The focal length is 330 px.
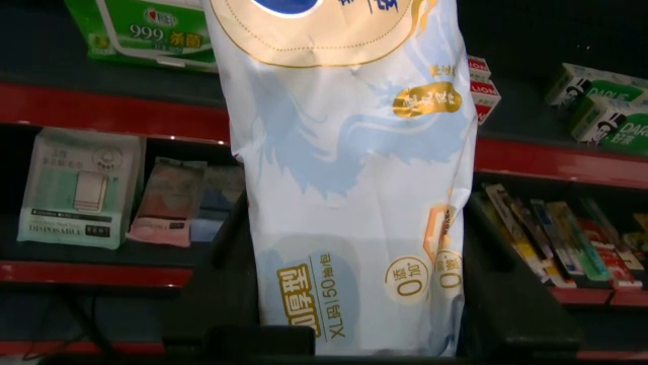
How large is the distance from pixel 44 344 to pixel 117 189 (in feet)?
1.758

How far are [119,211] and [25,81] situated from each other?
373mm

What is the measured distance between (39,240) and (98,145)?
21.0 centimetres

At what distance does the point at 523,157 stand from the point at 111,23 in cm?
47.7

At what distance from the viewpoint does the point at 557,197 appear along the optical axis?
36.58 inches

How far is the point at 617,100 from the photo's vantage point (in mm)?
408

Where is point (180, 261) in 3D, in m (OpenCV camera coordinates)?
(-0.273, 0.159, 0.665)

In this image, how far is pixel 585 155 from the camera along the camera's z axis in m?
0.407

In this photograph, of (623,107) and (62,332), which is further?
(62,332)

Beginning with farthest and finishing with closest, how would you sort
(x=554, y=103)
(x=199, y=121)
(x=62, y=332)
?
(x=62, y=332), (x=554, y=103), (x=199, y=121)

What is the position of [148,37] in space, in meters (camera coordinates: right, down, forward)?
(-0.171, -0.146, 0.338)

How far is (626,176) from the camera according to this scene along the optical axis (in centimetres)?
42.7

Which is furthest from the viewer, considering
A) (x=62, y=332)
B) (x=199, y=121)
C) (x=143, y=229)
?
(x=62, y=332)

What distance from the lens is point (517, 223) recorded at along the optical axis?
82.3 centimetres

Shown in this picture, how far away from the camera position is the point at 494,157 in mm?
399

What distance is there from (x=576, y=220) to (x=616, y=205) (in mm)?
179

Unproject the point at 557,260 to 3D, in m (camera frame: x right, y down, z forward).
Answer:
(0.578, 0.189, 0.793)

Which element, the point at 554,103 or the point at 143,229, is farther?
the point at 143,229

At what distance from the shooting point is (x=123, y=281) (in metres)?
0.666

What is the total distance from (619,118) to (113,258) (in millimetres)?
830

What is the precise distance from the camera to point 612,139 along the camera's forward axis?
410 millimetres

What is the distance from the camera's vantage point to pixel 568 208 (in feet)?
2.947

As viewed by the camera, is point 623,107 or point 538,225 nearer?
point 623,107
